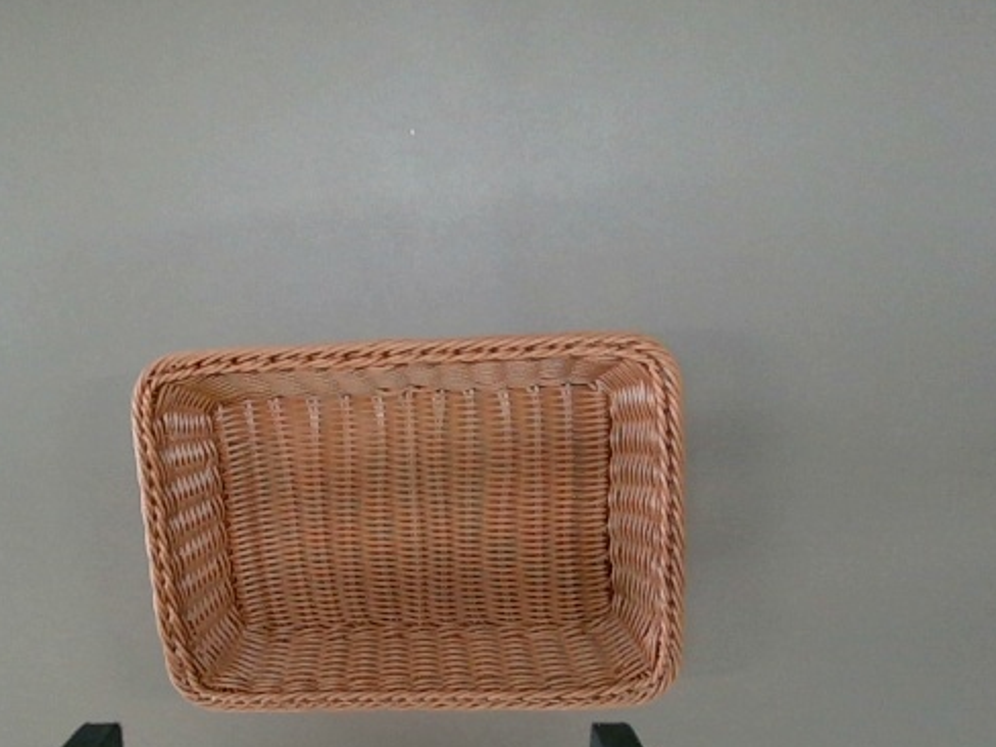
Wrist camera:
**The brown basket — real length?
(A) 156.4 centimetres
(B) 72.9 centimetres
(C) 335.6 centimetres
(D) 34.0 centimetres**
(D) 34.0 centimetres

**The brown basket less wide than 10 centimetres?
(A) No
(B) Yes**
(A) No

